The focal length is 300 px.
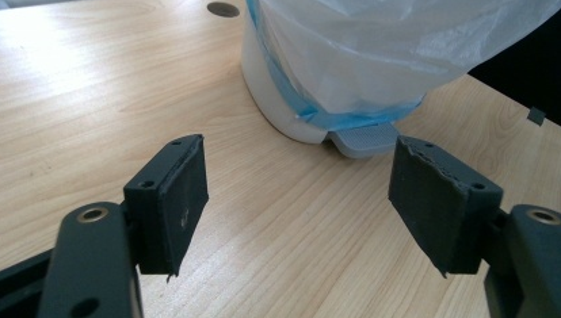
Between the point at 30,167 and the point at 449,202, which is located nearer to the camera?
the point at 449,202

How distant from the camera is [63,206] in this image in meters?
0.201

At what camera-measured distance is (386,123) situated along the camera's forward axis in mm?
292

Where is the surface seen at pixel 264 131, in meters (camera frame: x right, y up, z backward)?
(-0.015, 0.027, -0.291)

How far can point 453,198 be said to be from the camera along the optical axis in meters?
0.077

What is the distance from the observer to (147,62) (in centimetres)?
31.9

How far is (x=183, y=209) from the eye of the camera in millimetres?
86

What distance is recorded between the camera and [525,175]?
0.338 metres

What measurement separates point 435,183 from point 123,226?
3.24 inches

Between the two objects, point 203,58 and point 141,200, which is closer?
point 141,200

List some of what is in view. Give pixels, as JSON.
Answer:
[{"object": "clear plastic bag", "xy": [371, 43]}]

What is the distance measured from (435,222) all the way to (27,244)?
0.744 feet

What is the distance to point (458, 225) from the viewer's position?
75 millimetres

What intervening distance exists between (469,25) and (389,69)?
52mm

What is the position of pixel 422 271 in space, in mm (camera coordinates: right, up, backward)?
(111, -88, -229)

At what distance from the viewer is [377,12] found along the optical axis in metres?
0.163

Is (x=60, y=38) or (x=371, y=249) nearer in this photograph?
(x=371, y=249)
